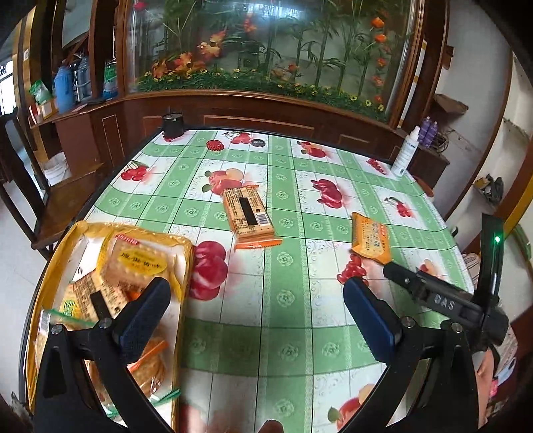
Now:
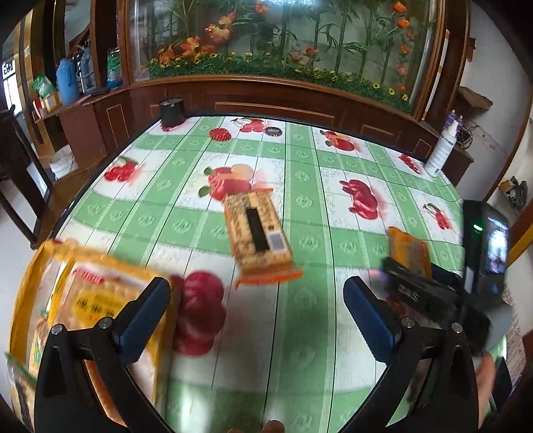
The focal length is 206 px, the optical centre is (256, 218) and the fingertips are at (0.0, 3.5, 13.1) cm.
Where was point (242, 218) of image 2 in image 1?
[236, 205]
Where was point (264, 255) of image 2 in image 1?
[253, 228]
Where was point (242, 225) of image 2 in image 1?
[237, 209]
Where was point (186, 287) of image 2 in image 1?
[197, 252]
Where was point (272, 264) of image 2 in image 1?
[260, 233]
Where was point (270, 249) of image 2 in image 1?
[258, 224]
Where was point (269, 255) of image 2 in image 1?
[257, 227]
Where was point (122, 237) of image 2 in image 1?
[143, 221]
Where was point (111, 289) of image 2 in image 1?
[145, 249]
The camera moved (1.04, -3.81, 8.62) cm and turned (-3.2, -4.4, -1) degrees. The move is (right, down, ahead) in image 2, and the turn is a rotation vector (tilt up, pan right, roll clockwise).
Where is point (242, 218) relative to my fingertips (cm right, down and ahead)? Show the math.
Match in image 1: (236, 205)
Lens distortion: small
Without the rotation = (236, 205) rotated by (3.2, 4.4, 1) degrees = (252, 193)
Parallax in y = 193 − 218 = -25 px
Pixels from centre = 193 − 218 = -25 px
Depth = (focal length × move down − pixels from centre × move ahead) / parallax = (206 × (-3.81) − (-25) × 8.62) / (-25) = (-784.86 − (-215.5)) / (-25) = -569.36 / (-25) = 22.8 cm
Right of the camera = (x − centre x) × depth / focal length = (242 − 256) × 22.8 / 206 = -1.5 cm
Down from the camera = (y − centre y) × depth / focal length = (218 − 218) × 22.8 / 206 = 0.0 cm
From the fingertips = (right, down, depth) − fingertips = (-1.5, 0.0, 22.8) − (0.0, 3.5, 13.1) = (-1.5, -3.5, 9.7) cm
Between the fingers? no
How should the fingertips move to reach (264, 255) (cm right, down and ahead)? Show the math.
Match in image 1: (253, 228)
Lens distortion: small
Without the rotation = (253, 228) rotated by (3.2, 4.4, 1) degrees = (269, 217)
Parallax in y = 217 − 255 = -38 px
Pixels from centre = 217 − 218 = -1 px
Depth = (focal length × move down − pixels from centre × move ahead) / parallax = (206 × (-3.81) − (-1) × 8.62) / (-38) = (-784.86 − (-8.62)) / (-38) = -776.24 / (-38) = 20.4 cm
Right of the camera = (x − centre x) × depth / focal length = (264 − 256) × 20.4 / 206 = 0.8 cm
Down from the camera = (y − centre y) × depth / focal length = (255 − 218) × 20.4 / 206 = 3.7 cm
From the fingertips = (right, down, depth) − fingertips = (0.8, 3.7, 20.4) − (0.0, 3.5, 13.1) = (0.8, 0.2, 7.3) cm
Between the fingers? no
